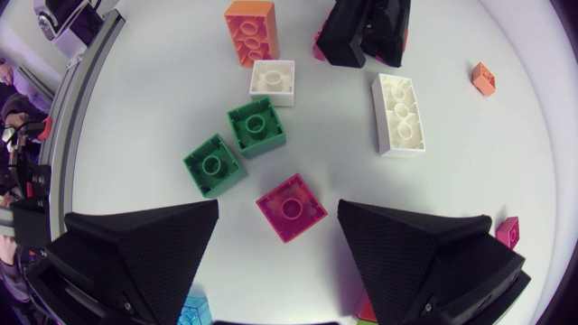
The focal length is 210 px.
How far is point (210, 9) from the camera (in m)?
0.207
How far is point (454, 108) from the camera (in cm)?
15.4
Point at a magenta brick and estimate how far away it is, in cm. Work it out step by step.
Location: (290, 206)
Edge pixels: (270, 223), (312, 193)
Apparent size = √((312 - 270)² + (223 - 193)²) = 52 px
Physical size ≈ 3.1 cm
Distance = focal length × physical size / apparent size = 210 × 3.1 / 52 = 12.5 cm
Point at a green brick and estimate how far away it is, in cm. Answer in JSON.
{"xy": [226, 168], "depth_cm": 13.8}
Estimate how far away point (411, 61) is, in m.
0.170
